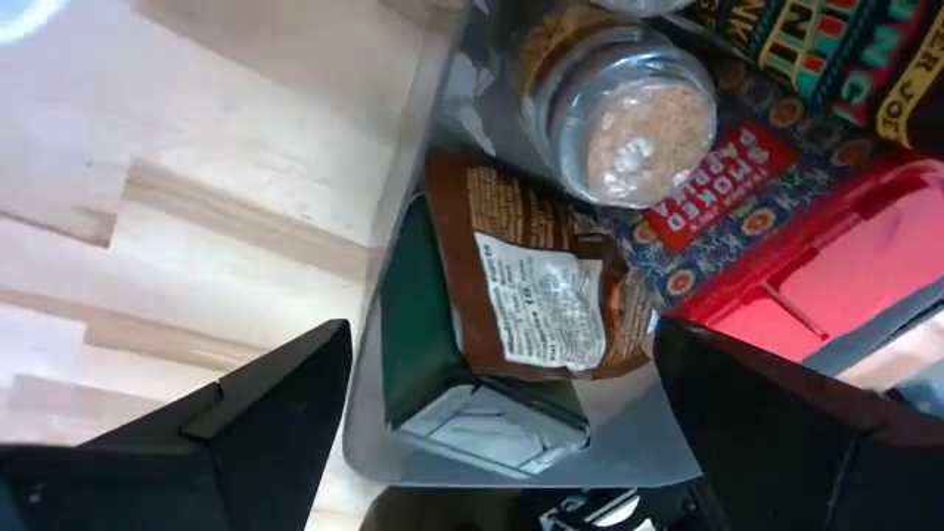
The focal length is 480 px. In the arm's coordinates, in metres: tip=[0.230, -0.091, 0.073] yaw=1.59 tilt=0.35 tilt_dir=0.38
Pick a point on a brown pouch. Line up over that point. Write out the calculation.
Brown pouch: pixel (539, 273)
Spot straight below the gripper: (485, 231)
Offset right in the picture ≈ 0.017 m
Offset up in the picture ≈ -0.015 m
Picture right, in the arm's axes = (cos(yaw), sin(yaw)) = (cos(1.59), sin(1.59)) = (-0.019, 1.000)
Picture up, in the arm's axes = (-sin(yaw), cos(yaw)) = (-1.000, -0.019)
Move = offset right × picture right + offset up × picture up = 0.017 × (-0.019, 1.000) + (-0.015) × (-1.000, -0.019) = (0.015, 0.017) m
Goal = tip + move = (0.230, -0.091) + (0.015, 0.017) = (0.245, -0.074) m
Distance to move = √(0.015² + 0.017²) = 0.023 m
Lined up already (within 0.02 m)? 0.023 ≥ 0.02, so no
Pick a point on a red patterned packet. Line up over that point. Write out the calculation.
Red patterned packet: pixel (738, 183)
Spot straight below the gripper: (485, 231)
Offset right in the picture ≈ 0.058 m
Offset up in the picture ≈ 0.026 m
Picture right, in the arm's axes = (cos(yaw), sin(yaw)) = (cos(1.59), sin(1.59)) = (-0.019, 1.000)
Picture up, in the arm's axes = (-sin(yaw), cos(yaw)) = (-1.000, -0.019)
Move = offset right × picture right + offset up × picture up = 0.058 × (-0.019, 1.000) + 0.026 × (-1.000, -0.019) = (-0.027, 0.058) m
Goal = tip + move = (0.230, -0.091) + (-0.027, 0.058) = (0.203, -0.033) m
Distance to move = √((-0.027)² + 0.058²) = 0.064 m
Lined up already (within 0.02 m)? 0.064 ≥ 0.02, so no
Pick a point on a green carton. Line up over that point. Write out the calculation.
Green carton: pixel (472, 370)
Spot straight below the gripper: (485, 231)
Offset right in the picture ≈ -0.009 m
Offset up in the picture ≈ -0.013 m
Picture right, in the arm's axes = (cos(yaw), sin(yaw)) = (cos(1.59), sin(1.59)) = (-0.019, 1.000)
Picture up, in the arm's axes = (-sin(yaw), cos(yaw)) = (-1.000, -0.019)
Move = offset right × picture right + offset up × picture up = -0.009 × (-0.019, 1.000) + (-0.013) × (-1.000, -0.019) = (0.013, -0.009) m
Goal = tip + move = (0.230, -0.091) + (0.013, -0.009) = (0.243, -0.100) m
Distance to move = √(0.013² + (-0.009)²) = 0.016 m
Lined up already (within 0.02 m)? 0.016 < 0.02, so yes
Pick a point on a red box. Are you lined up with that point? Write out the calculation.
Red box: pixel (841, 266)
Spot straight below the gripper: (485, 231)
Offset right in the picture ≈ 0.070 m
Offset up in the picture ≈ 0.019 m, after correcting for the viewing angle (in raw pixels, the point is below the landing spot)
Picture right, in the arm's axes = (cos(yaw), sin(yaw)) = (cos(1.59), sin(1.59)) = (-0.019, 1.000)
Picture up, in the arm's axes = (-sin(yaw), cos(yaw)) = (-1.000, -0.019)
Move = offset right × picture right + offset up × picture up = 0.070 × (-0.019, 1.000) + 0.019 × (-1.000, -0.019) = (-0.020, 0.070) m
Goal = tip + move = (0.230, -0.091) + (-0.020, 0.070) = (0.210, -0.021) m
Distance to move = √((-0.020)² + 0.070²) = 0.073 m
Lined up (within 0.02 m)? 0.073 ≥ 0.02, so no
